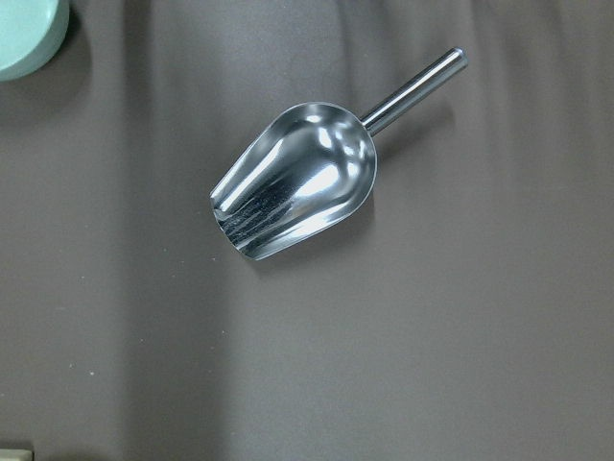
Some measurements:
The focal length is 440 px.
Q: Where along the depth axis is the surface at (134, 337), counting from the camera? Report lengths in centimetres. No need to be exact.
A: Depth: 38 cm.
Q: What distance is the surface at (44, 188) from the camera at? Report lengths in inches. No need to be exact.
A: I'd estimate 15 in.
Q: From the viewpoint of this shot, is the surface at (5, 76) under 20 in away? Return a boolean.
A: true
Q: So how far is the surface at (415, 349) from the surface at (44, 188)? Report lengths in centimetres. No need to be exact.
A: That's roughly 35 cm.
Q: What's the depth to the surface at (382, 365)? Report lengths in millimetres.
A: Somewhere near 377 mm.
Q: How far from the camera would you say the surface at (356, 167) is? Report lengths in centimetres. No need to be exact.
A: The surface at (356, 167) sits about 35 cm away.
